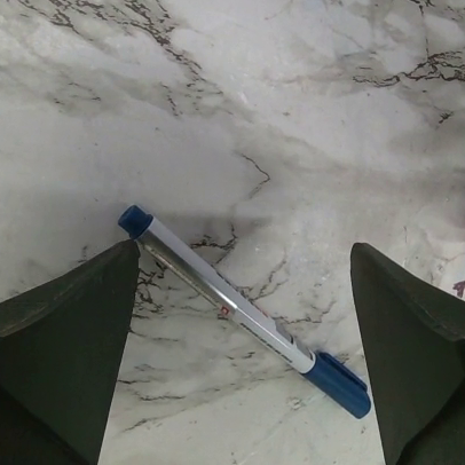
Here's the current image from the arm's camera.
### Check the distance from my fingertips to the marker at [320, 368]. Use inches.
~3.2 inches.

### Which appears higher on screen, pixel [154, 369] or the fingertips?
The fingertips.

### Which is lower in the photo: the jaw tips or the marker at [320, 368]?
The marker at [320, 368].

